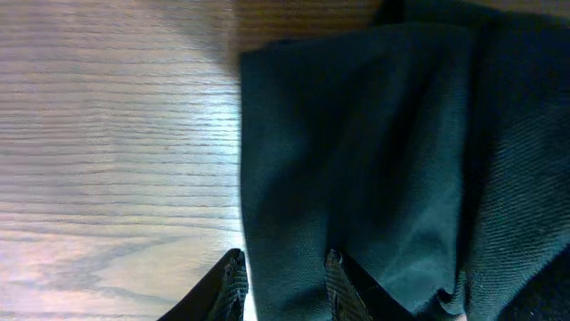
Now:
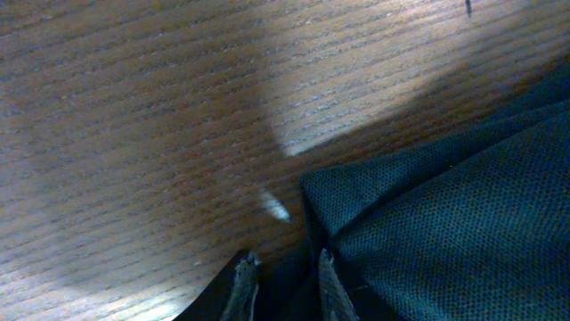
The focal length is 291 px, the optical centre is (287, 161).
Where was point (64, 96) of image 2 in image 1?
out of view
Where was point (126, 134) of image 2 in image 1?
out of view
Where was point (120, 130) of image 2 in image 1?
out of view
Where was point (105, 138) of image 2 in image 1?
out of view
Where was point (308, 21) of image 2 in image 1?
out of view
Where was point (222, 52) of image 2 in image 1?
out of view
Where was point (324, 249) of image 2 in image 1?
on the gripper
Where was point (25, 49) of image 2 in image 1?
out of view
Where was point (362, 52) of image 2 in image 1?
out of view
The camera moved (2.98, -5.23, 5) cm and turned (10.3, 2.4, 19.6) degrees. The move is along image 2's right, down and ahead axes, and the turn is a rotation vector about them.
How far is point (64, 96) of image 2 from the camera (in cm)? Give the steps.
In image 1: out of view, so can't triangulate
Estimated depth ~ 7.2 cm
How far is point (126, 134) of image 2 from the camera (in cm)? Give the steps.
In image 1: out of view, so can't triangulate
Estimated depth ~ 7.7 cm
